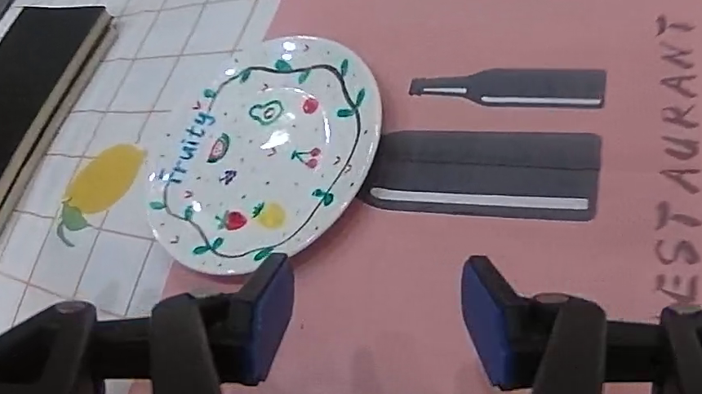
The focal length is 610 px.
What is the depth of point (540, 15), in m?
0.315
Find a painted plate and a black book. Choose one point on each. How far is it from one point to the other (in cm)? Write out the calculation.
Painted plate: at (267, 153), depth ≈ 31.9 cm
Black book: at (41, 65), depth ≈ 43.6 cm
Gap in the image plane ≈ 22.0 cm
Depth gap = 43.6 − 31.9 = 11.7 cm
Total distance = √(gap in the image plane² + depth gap²) = √(22.0² + 11.7²) = 24.9 cm
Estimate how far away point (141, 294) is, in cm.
30.5
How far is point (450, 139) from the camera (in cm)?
29.0
